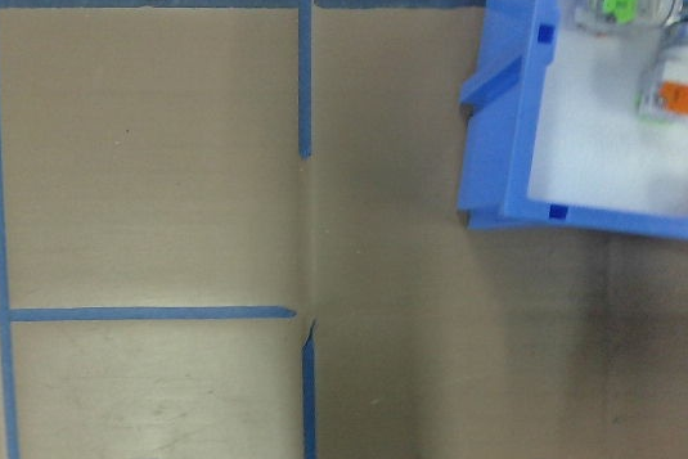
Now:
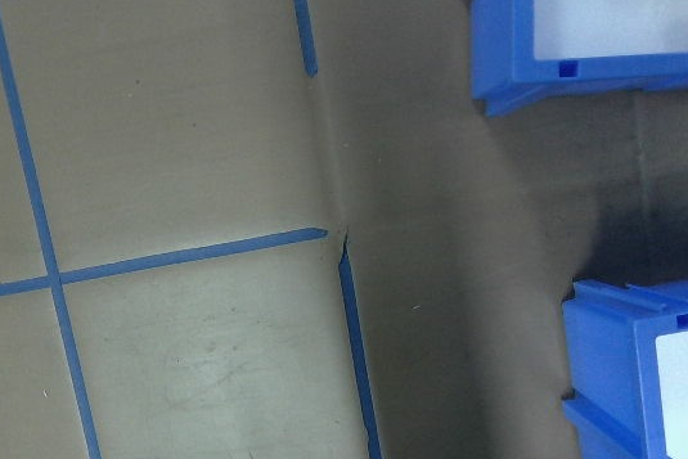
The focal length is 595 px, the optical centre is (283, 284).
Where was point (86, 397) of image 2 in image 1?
[16, 444]
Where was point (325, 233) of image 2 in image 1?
[294, 314]
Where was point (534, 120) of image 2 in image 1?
[515, 237]
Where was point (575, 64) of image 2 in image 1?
[565, 210]
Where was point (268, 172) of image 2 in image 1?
[246, 243]
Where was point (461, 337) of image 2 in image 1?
[413, 439]
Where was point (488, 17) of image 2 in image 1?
[487, 136]
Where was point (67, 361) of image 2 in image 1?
[2, 403]
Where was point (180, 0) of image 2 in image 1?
[186, 58]
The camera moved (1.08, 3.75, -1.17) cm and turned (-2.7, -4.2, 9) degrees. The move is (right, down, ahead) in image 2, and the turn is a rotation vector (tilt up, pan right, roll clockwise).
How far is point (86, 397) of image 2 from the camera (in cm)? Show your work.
In image 1: (16, 444)
Lens distortion: small
With the camera's turn undone = (16, 444) rotated by (2.7, 4.2, -9) degrees = (94, 445)
Parallax in y = 445 - 397 = 48 px
Pixels from centre = 445 - 284 = 161 px
Depth = (focal length * move down - pixels from centre * move ahead) / parallax = (595 * 3.75 - 161 * (-1.17)) / 48 = (2231.25 - (-188.37)) / 48 = 2419.62 / 48 = 50.4 cm
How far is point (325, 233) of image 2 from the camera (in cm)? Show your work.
In image 1: (294, 314)
Lens distortion: small
With the camera's turn undone = (294, 314) rotated by (2.7, 4.2, -9) degrees = (340, 281)
Parallax in y = 281 - 233 = 48 px
Pixels from centre = 281 - 284 = -3 px
Depth = (focal length * move down - pixels from centre * move ahead) / parallax = (595 * 3.75 - (-3) * (-1.17)) / 48 = (2231.25 - 3.51) / 48 = 2227.74 / 48 = 46.4 cm
